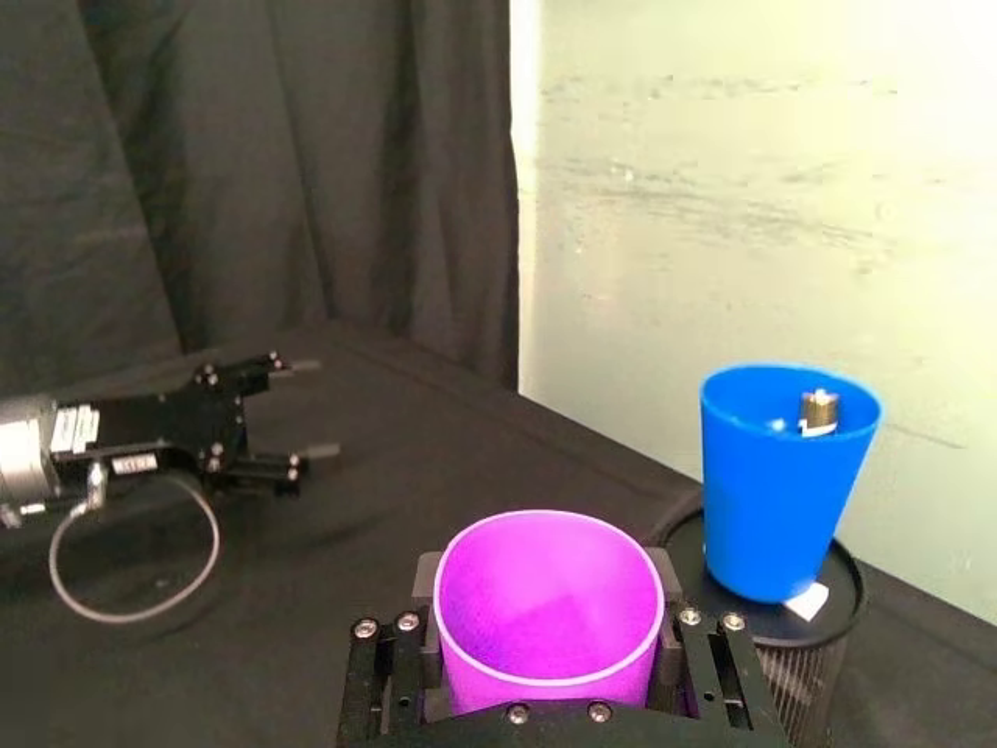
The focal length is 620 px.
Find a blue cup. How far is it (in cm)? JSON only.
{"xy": [776, 483], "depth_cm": 21.4}
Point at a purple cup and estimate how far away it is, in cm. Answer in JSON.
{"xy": [549, 599], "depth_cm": 16.6}
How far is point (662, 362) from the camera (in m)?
0.860
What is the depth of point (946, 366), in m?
0.594
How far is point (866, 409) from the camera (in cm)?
22.9
